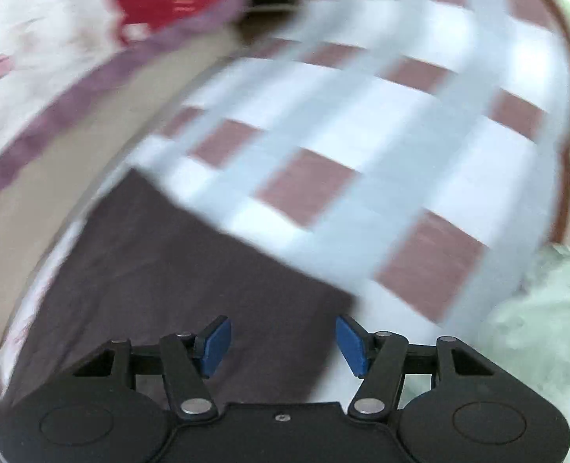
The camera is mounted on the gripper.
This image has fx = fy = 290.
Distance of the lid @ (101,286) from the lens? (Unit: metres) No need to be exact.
This photo doesn't show any lid.
